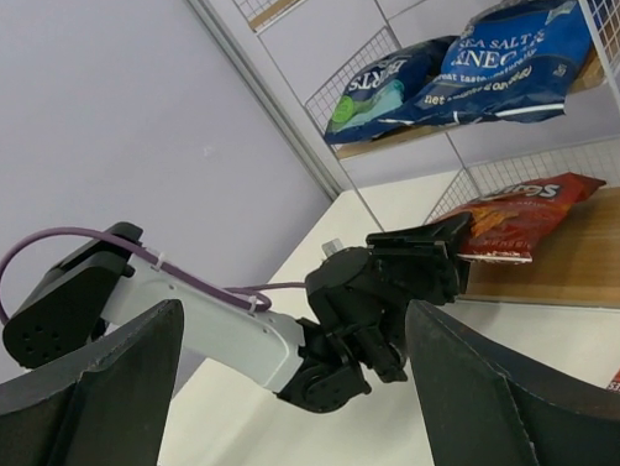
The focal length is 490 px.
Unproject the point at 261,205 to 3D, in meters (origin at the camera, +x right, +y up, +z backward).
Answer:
(-0.107, 0.059, -1.059)

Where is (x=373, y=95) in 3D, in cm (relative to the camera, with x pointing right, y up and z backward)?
(6.5, 14.0, -50.2)

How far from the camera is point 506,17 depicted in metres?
0.400

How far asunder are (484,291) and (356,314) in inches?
9.51

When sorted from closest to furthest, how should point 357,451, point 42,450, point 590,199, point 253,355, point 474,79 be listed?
point 42,450 → point 474,79 → point 253,355 → point 357,451 → point 590,199

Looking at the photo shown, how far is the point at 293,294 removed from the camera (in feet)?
2.968

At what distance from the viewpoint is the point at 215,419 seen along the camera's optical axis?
0.739m

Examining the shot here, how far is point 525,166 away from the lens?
776 mm

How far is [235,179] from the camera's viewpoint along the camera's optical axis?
102.3 cm

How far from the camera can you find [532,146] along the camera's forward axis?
31.16 inches

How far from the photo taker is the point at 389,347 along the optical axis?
0.443m

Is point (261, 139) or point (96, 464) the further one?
point (261, 139)

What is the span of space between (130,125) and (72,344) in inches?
23.45

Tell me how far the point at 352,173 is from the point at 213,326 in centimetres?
73.4

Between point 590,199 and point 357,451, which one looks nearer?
point 357,451

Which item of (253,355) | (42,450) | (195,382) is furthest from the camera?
(195,382)

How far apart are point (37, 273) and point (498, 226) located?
0.707 metres

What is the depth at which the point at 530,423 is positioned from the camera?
72mm

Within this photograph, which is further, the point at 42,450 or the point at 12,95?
the point at 12,95

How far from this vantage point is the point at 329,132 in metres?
0.539

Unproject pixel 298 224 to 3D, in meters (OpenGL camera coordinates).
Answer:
(-0.028, 0.019, -1.119)

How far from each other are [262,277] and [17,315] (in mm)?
682

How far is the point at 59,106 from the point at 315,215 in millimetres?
580
